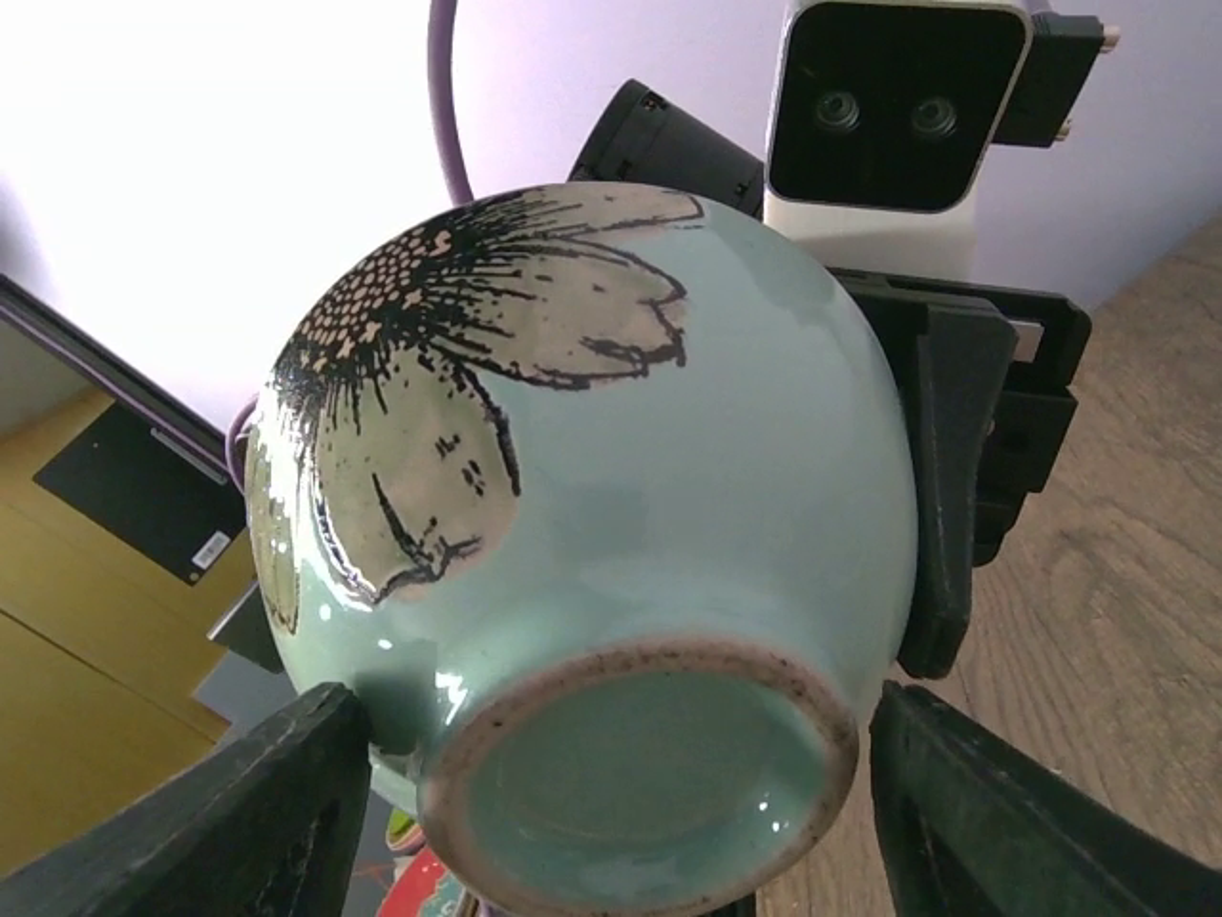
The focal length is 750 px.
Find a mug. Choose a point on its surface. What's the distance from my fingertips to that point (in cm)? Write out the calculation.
Where the fingertips would meet: pixel (619, 727), depth ~ 9.5 cm
Mug: pixel (583, 491), depth ~ 8.5 cm
Ahead = object depth - fingertip depth = 8.5 - 9.5 = -1.0 cm
Right of the fingertips ~ -0.4 cm
Down from the fingertips ~ -3.1 cm
Total distance = sqrt(ahead**2 + right**2 + down**2) = sqrt((-1.0)**2 + (-0.4)**2 + (-3.1)**2) = 3.3 cm
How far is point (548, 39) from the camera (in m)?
0.624
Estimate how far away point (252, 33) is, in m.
0.646
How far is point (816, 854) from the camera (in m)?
0.470
